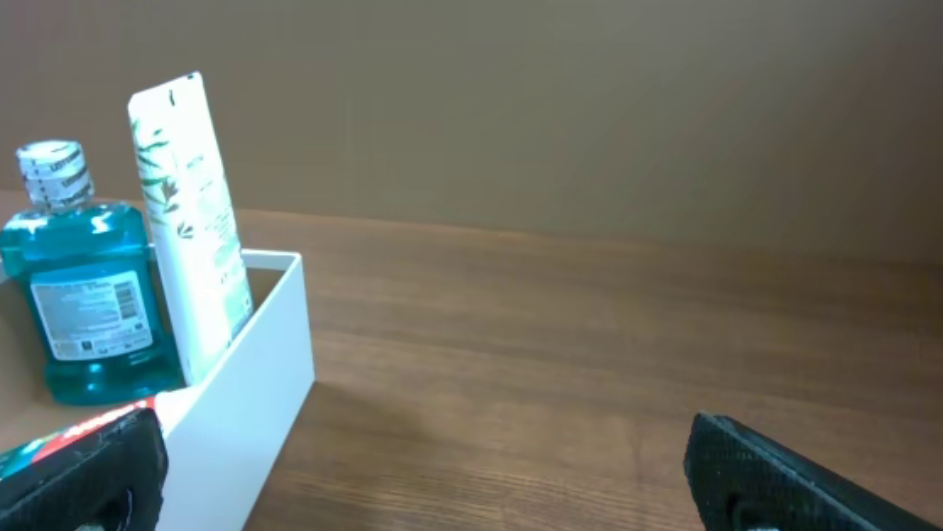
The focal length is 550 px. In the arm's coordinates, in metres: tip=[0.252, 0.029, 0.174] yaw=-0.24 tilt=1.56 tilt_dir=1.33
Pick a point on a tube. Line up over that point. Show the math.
Tube: at (193, 224)
Spot straight below the gripper: below the image
Gap right in the image ≈ -0.128 m
Gap up in the image ≈ 0.187 m
Image right, in the arm's axes = (cos(yaw), sin(yaw)) = (cos(-0.24), sin(-0.24)) = (0.971, -0.238)
Image up, in the arm's axes = (-sin(yaw), cos(yaw)) = (0.238, 0.971)
Move = gap right × image right + gap up × image up = -0.128 × (0.971, -0.238) + 0.187 × (0.238, 0.971) = (-0.080, 0.212) m
New position = tip + move = (0.252, 0.029) + (-0.080, 0.212) = (0.172, 0.241) m
Length of the move = √((-0.080)² + 0.212²) = 0.227 m
Already lined up (within 0.02 m)? 0.227 ≥ 0.02, so no
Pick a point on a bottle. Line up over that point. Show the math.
Bottle: at (81, 279)
Spot straight below the gripper: below the image
Gap right in the image ≈ -0.213 m
Gap up in the image ≈ 0.209 m
Image right, in the arm's axes = (cos(yaw), sin(yaw)) = (cos(-0.24), sin(-0.24)) = (0.971, -0.238)
Image up, in the arm's axes = (-sin(yaw), cos(yaw)) = (0.238, 0.971)
Move = gap right × image right + gap up × image up = -0.213 × (0.971, -0.238) + 0.209 × (0.238, 0.971) = (-0.157, 0.254) m
New position = tip + move = (0.252, 0.029) + (-0.157, 0.254) = (0.095, 0.283) m
Length of the move = √((-0.157)² + 0.254²) = 0.299 m
Already lined up (within 0.02 m)? 0.299 ≥ 0.02, so no
